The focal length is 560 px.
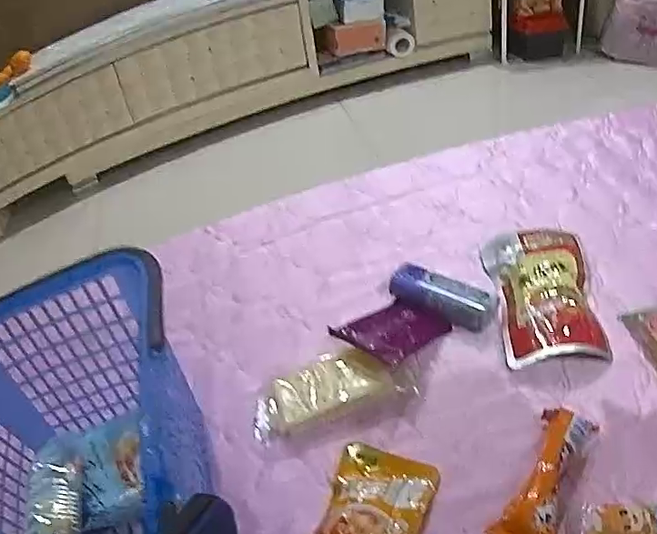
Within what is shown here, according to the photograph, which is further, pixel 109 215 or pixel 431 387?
pixel 109 215

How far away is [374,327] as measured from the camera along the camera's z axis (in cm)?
37.7

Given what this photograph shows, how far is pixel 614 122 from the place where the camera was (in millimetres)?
561

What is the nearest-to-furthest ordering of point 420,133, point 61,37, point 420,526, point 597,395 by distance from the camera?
point 420,526 < point 597,395 < point 420,133 < point 61,37

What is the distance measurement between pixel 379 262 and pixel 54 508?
1.011 feet

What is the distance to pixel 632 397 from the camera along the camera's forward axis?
12.39 inches

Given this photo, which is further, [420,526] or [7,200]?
[7,200]

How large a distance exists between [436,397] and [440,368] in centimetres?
2.4

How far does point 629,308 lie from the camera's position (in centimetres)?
36.8

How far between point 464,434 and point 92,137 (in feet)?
5.041

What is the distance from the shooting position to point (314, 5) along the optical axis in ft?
5.034

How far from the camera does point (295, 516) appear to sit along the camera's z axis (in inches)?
12.24

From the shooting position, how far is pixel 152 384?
0.244 m

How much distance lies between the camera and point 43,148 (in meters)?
1.498

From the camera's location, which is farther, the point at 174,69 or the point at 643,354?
the point at 174,69

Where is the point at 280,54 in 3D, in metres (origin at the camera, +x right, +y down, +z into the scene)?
(-0.165, -0.624, 1.569)

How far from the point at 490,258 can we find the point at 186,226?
1.044 meters

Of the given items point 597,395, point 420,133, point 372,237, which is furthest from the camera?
point 420,133

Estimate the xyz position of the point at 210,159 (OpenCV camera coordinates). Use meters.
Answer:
(-0.345, -0.306, 1.562)

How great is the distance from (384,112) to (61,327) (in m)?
1.362

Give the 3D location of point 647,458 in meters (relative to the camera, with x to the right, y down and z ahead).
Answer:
(0.188, 0.115, 0.281)

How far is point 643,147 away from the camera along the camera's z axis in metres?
0.516

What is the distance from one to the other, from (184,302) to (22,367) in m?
0.162
